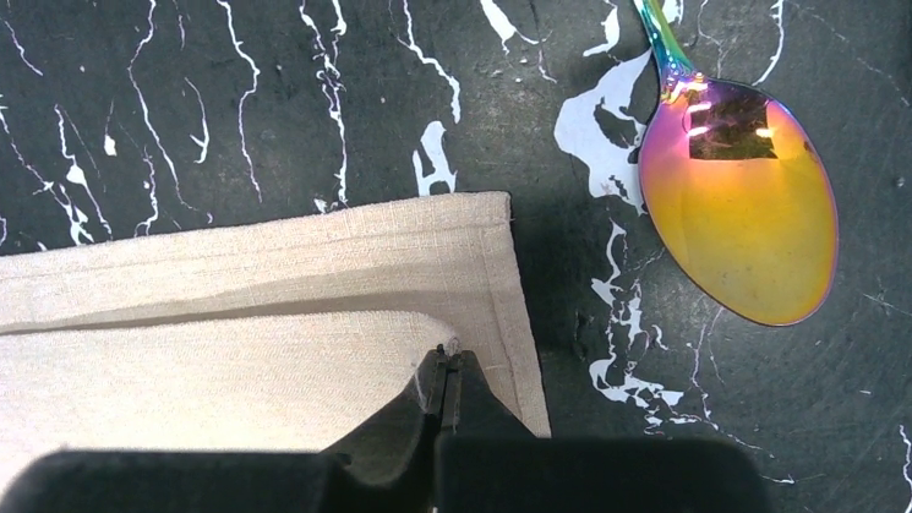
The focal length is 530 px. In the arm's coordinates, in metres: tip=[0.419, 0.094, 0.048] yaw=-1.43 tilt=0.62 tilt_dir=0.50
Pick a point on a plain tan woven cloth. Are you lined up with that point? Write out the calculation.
Plain tan woven cloth: pixel (236, 337)
Where the gripper would land if lowered straight down: (476, 322)
Error right in the picture ≈ -0.095 m
Error up in the picture ≈ -0.013 m
Picture right, in the arm's axes = (cos(yaw), sin(yaw)) = (cos(-1.43), sin(-1.43)) = (0.140, -0.990)
Picture up, in the arm's axes = (-sin(yaw), cos(yaw)) = (0.990, 0.140)
Move = error right × picture right + error up × picture up = -0.095 × (0.140, -0.990) + (-0.013) × (0.990, 0.140) = (-0.026, 0.092) m
New position = tip + move = (0.419, 0.094) + (-0.026, 0.092) = (0.393, 0.186) m
Length of the move = √((-0.026)² + 0.092²) = 0.096 m
Lined up (within 0.02 m)? 0.096 ≥ 0.02, so no
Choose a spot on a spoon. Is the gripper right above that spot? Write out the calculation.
Spoon: pixel (737, 192)
Where the gripper would land if lowered straight down: (476, 322)
Error right in the picture ≈ 0.072 m
Error up in the picture ≈ 0.047 m
Picture right, in the arm's axes = (cos(yaw), sin(yaw)) = (cos(-1.43), sin(-1.43)) = (0.140, -0.990)
Picture up, in the arm's axes = (-sin(yaw), cos(yaw)) = (0.990, 0.140)
Move = error right × picture right + error up × picture up = 0.072 × (0.140, -0.990) + 0.047 × (0.990, 0.140) = (0.057, -0.065) m
New position = tip + move = (0.419, 0.094) + (0.057, -0.065) = (0.476, 0.029) m
Length of the move = √(0.057² + (-0.065)²) = 0.086 m
Lined up (within 0.02 m)? 0.086 ≥ 0.02, so no
